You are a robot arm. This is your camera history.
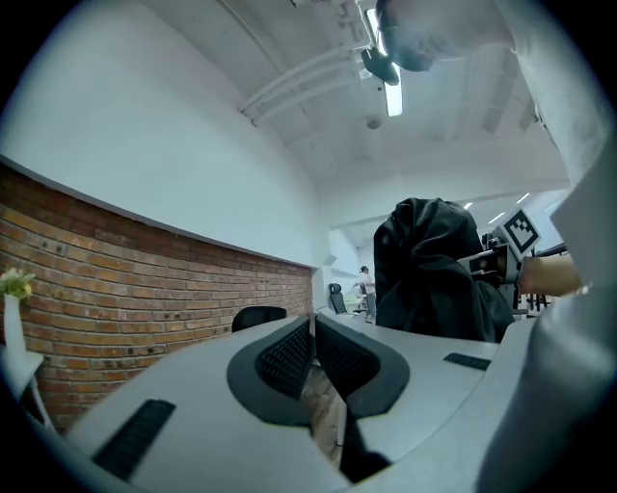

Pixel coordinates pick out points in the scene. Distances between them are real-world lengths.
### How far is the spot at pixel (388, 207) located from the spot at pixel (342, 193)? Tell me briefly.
About 82.9 centimeters.

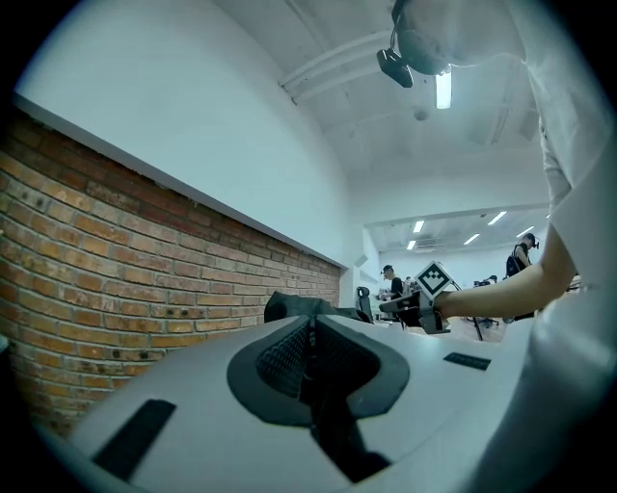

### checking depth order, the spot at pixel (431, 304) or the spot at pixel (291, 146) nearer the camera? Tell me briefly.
That would be the spot at pixel (431, 304).

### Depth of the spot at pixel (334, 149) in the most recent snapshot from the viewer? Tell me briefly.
About 192.7 centimeters from the camera.

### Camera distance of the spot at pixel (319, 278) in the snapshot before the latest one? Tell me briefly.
Its depth is about 221.3 centimeters.

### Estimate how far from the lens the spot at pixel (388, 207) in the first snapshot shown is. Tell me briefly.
Around 214.3 centimeters.

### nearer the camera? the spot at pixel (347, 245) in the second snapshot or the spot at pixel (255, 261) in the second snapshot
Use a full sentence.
The spot at pixel (255, 261) in the second snapshot is the nearer one.

